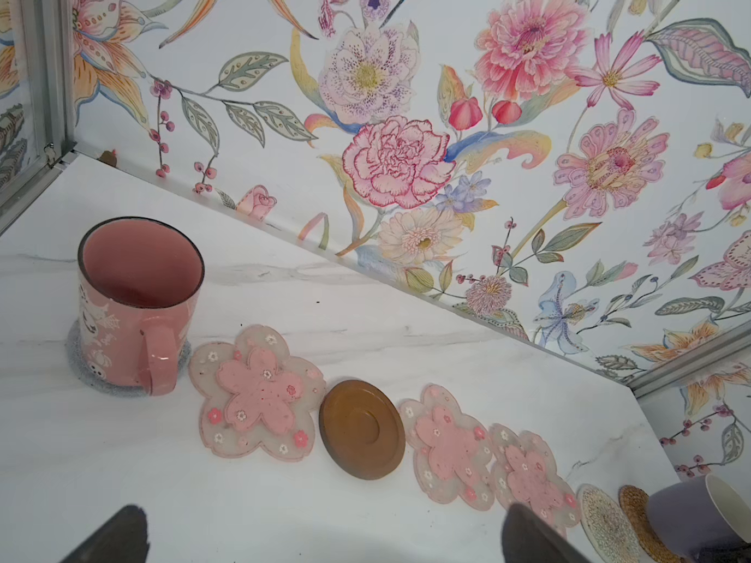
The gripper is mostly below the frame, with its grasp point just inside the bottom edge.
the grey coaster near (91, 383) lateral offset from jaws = 21 cm to the left
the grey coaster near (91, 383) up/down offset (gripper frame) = 11 cm down
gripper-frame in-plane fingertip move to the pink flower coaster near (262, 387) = 6 cm to the left, 16 cm down
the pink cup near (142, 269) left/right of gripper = left
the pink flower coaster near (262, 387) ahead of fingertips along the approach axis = 27 cm
